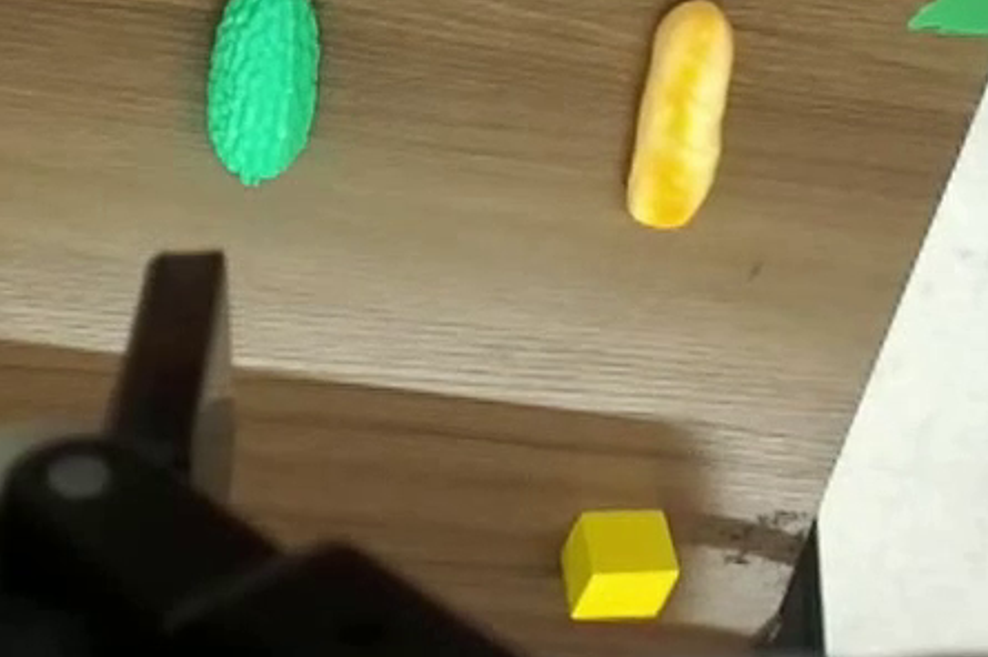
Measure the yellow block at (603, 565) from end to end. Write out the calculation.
Real span ≈ 5.8 cm
Edges: (560, 565), (680, 565)
Span in pixels = 680 - 560 = 120 px
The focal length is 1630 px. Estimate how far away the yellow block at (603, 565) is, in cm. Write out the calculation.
Distance from the camera = focal length · real span / span in pixels = 1630 · 5.8 / 120 = 78.8 cm
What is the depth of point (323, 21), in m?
0.644
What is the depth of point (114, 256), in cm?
70.3
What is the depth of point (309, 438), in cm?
76.0
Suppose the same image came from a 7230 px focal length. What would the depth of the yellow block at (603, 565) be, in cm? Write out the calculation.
Distance from the camera = focal length · real span / span in pixels = 7230 · 5.8 / 120 = 349.4 cm
